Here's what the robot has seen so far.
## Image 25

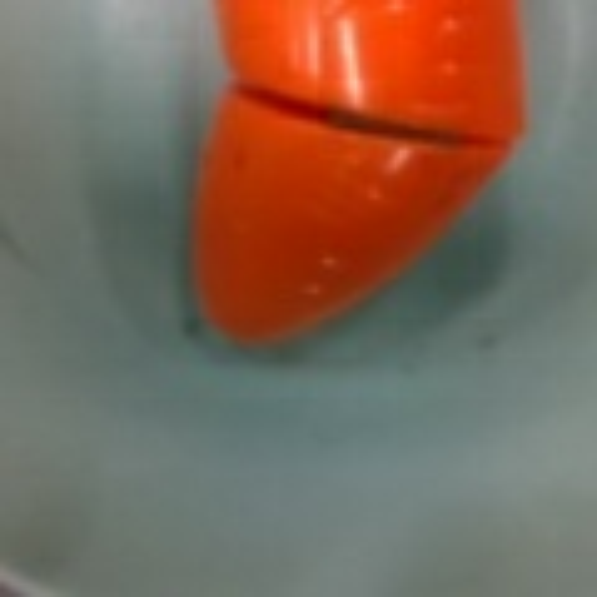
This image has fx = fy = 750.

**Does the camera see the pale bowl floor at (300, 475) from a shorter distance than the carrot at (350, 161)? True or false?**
False

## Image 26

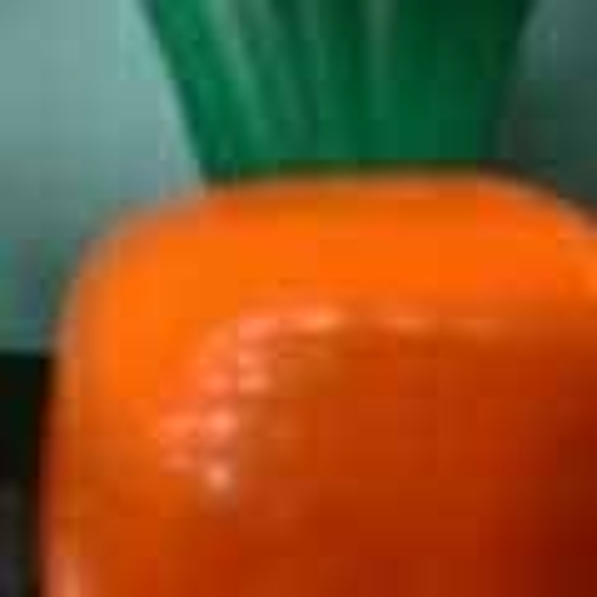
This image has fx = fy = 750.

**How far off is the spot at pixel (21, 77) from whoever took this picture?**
15.7 cm

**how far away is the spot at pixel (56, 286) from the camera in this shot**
16.1 cm

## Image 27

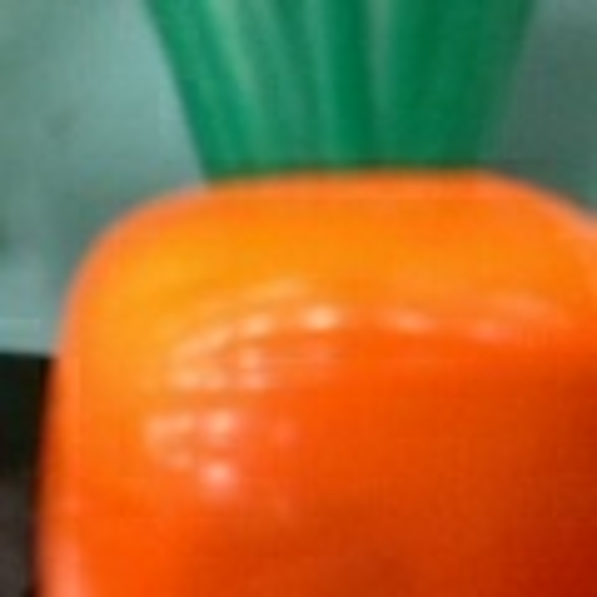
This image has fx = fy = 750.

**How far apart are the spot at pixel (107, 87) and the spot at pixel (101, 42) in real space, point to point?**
1.2 cm

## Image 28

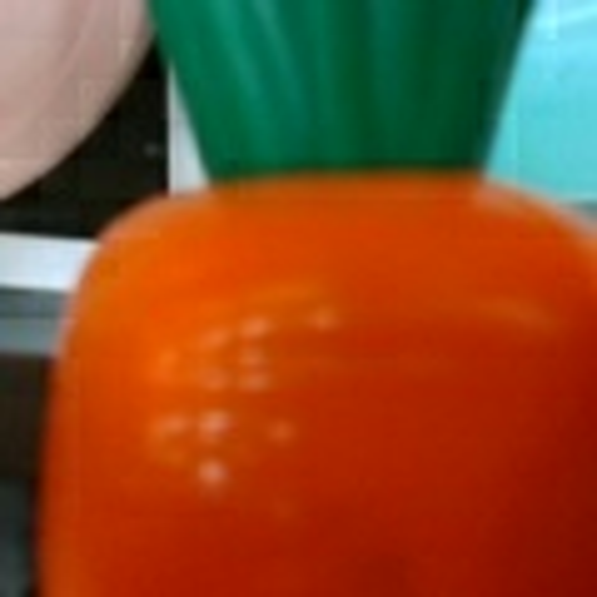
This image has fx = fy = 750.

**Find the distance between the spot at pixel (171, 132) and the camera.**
17.6 cm

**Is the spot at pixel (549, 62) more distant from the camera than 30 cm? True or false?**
False

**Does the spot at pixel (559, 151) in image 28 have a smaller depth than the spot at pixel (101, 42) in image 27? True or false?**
True

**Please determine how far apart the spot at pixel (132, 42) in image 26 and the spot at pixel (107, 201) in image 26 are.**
3.3 cm

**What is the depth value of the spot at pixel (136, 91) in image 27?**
20.5 cm

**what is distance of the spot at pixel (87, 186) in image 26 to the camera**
16.0 cm

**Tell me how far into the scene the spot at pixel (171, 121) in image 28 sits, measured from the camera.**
17.6 cm

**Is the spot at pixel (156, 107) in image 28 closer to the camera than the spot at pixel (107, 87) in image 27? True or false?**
True

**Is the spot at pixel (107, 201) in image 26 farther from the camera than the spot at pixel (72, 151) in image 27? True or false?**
False

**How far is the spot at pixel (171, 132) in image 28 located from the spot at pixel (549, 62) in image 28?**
9.5 cm

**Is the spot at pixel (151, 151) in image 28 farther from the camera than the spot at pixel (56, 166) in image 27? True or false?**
False

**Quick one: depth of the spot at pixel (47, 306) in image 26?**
16.2 cm

